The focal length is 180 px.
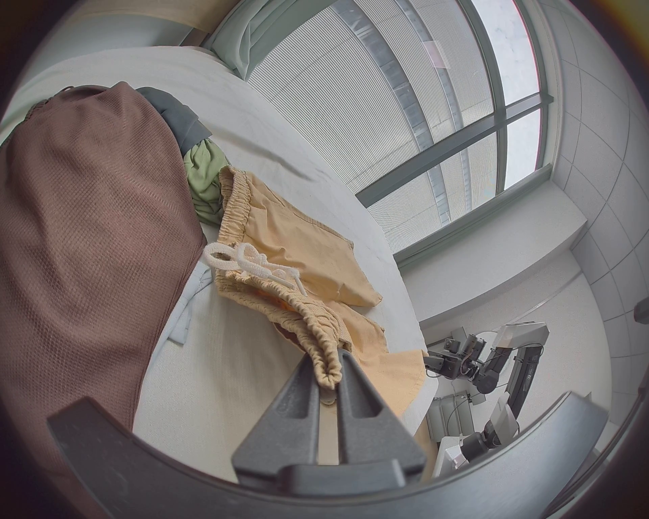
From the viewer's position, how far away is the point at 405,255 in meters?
2.030

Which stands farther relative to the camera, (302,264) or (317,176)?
(317,176)

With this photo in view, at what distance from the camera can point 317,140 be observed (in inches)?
40.68

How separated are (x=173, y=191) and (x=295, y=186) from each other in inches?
13.70

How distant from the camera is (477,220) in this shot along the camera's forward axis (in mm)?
1615

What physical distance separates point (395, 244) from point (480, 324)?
5.239 ft

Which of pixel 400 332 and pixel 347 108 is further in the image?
pixel 347 108

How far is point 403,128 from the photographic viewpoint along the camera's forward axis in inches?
40.50

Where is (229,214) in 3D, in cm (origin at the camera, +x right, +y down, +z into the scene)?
(-10.9, -5.3, 18.2)

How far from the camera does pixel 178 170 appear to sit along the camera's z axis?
6.06 inches

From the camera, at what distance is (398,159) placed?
49.13 inches

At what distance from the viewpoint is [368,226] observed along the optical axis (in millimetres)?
1112

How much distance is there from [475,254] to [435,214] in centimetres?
67.5

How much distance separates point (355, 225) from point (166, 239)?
2.548 ft

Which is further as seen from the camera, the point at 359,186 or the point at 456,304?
the point at 456,304

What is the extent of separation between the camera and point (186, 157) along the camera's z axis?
0.539ft

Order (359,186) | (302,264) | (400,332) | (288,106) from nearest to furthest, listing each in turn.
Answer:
(302,264) → (400,332) → (288,106) → (359,186)

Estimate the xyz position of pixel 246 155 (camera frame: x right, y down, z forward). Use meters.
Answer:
(-0.169, -0.226, 0.325)

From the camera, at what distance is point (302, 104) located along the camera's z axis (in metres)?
0.824

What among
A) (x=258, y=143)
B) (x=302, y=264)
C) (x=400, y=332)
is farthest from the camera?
(x=400, y=332)

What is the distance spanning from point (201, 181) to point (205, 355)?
0.663ft

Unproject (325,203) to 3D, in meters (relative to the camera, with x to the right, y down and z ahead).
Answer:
(0.004, -0.201, 0.602)

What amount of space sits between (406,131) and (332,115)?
0.588 meters
